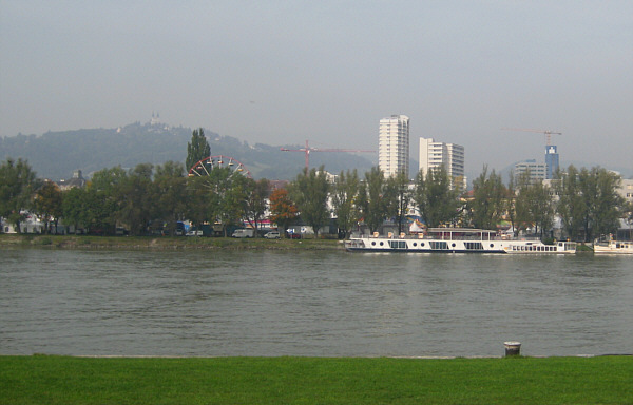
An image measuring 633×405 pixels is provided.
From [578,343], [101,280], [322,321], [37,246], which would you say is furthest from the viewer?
[37,246]

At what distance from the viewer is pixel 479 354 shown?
60.8 feet

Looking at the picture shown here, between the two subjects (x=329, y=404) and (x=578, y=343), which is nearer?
(x=329, y=404)

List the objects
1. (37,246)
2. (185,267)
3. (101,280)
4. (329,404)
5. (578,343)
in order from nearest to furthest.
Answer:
(329,404)
(578,343)
(101,280)
(185,267)
(37,246)

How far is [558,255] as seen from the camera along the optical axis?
73.2m

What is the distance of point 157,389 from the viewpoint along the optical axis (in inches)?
413

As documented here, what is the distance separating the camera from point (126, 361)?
12.4 m

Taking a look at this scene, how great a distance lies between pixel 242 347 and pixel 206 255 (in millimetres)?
45354

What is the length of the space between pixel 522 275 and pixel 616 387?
36.9 m

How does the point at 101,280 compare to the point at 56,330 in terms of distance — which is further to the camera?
the point at 101,280

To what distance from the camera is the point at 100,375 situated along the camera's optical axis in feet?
36.4

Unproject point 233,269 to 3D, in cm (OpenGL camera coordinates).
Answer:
(-600, -485, -4791)

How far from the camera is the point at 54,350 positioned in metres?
18.7

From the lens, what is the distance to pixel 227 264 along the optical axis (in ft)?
174

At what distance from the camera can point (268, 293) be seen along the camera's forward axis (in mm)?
33094

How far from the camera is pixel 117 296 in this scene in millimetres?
31156

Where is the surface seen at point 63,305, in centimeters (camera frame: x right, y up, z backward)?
(-1074, -437, -2812)

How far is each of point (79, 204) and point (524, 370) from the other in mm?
74832

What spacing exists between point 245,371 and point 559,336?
545 inches

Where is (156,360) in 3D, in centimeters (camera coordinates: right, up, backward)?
(-307, -303, -1270)

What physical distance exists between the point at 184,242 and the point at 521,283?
154 feet

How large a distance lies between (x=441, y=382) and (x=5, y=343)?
47.1 feet
